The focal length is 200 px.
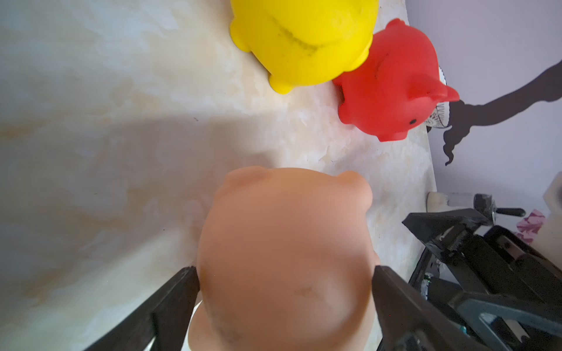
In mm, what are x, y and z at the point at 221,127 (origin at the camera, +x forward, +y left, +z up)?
(160, 50, 31)

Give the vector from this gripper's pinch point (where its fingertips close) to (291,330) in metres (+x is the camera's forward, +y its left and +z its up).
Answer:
(-0.020, -0.003, -0.008)

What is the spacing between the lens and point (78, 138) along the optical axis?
4.23 inches

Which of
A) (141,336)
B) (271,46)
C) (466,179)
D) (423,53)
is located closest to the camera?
(141,336)

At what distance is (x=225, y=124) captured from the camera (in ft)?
0.531

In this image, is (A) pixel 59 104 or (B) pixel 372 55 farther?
(B) pixel 372 55

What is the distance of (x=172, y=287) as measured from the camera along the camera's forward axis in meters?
0.078

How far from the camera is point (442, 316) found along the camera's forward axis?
6.3 cm

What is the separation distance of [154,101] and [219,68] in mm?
58

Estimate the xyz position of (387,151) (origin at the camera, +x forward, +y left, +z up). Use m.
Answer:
(0.359, -0.192, 0.028)

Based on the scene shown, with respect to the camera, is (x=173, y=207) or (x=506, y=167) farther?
(x=506, y=167)

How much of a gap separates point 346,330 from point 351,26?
0.157 m

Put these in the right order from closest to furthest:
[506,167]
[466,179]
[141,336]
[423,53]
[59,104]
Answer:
[141,336]
[59,104]
[423,53]
[506,167]
[466,179]

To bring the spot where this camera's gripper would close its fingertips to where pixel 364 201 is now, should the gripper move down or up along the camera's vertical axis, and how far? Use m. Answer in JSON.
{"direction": "up", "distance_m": 0.033}

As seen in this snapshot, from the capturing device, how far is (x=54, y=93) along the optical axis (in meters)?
0.103

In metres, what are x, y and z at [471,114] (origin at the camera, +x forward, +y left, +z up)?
(0.507, -0.488, 0.130)

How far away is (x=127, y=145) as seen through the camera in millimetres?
121

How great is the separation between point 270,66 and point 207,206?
0.115 meters

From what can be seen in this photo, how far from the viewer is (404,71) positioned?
0.196 m

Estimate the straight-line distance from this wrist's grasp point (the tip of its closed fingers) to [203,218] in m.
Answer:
0.080

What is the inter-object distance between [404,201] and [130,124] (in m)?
0.445

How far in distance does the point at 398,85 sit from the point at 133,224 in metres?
0.248

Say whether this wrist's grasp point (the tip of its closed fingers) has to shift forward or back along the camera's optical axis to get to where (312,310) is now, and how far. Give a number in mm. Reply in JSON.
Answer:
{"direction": "back", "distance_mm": 18}

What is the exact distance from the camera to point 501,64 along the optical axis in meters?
0.443

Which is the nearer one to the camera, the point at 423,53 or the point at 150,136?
the point at 150,136

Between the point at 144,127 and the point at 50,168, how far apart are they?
1.85 inches

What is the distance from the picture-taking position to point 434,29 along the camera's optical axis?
491 millimetres
